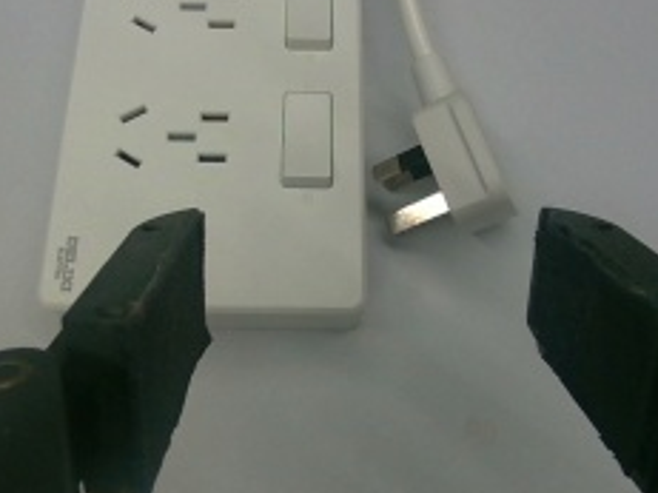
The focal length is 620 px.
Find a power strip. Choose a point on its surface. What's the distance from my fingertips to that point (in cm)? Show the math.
Where the fingertips would meet: pixel (361, 252), depth ≈ 11.2 cm
Power strip: pixel (215, 121), depth ≈ 17.8 cm
Ahead = object depth − fingertip depth = 17.8 − 11.2 = 6.6 cm
Right of the fingertips ≈ -3.7 cm
Down from the fingertips ≈ -3.4 cm
Total distance = √(ahead² + right² + down²) = √(6.6² + (-3.7)² + (-3.4)²) = 8.3 cm
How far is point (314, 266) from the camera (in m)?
0.163
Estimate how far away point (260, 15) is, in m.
0.189
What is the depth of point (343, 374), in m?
0.179
